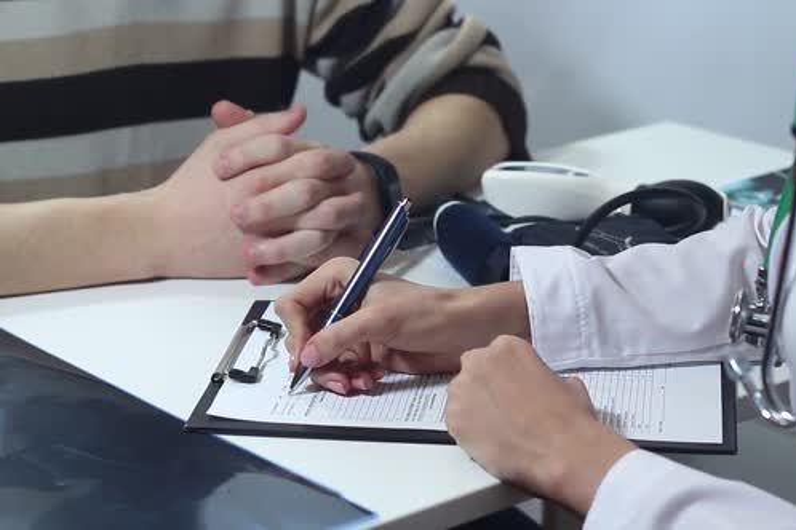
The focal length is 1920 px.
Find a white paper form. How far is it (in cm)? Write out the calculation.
Position in the image: (424, 401)
Opposite edges: (218, 396), (721, 406)
Span in pixels = √((721 - 218)² + (406 - 396)²) = 503 px
True span ≈ 28.7 cm
Distance from the camera = focal length · true span / span in pixels = 1920 · 28.7 / 503 = 109.6 cm
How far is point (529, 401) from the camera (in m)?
1.042
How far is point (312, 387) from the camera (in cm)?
111.8
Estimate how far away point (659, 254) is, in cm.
120.0
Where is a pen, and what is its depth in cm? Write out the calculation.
Position in the image: (362, 275)
Opposite edges: (288, 391), (408, 200)
Span in pixels = √((408 - 288)² + (391 - 200)²) = 226 px
True span ≈ 13.6 cm
Distance from the camera = focal length · true span / span in pixels = 1920 · 13.6 / 226 = 115.5 cm
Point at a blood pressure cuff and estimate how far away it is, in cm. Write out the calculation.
Position in the image: (592, 235)
Opposite edges: (438, 245), (723, 206)
Span in pixels = √((723 - 438)² + (245 - 206)²) = 288 px
True span ≈ 19.5 cm
Distance from the camera = focal length · true span / span in pixels = 1920 · 19.5 / 288 = 130.0 cm
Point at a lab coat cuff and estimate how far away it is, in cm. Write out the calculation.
Position in the image: (552, 300)
Opposite edges: (536, 246), (566, 358)
Span in pixels = √((566 - 536)² + (358 - 246)²) = 116 px
True span ≈ 7.0 cm
Distance from the camera = focal length · true span / span in pixels = 1920 · 7.0 / 116 = 115.9 cm
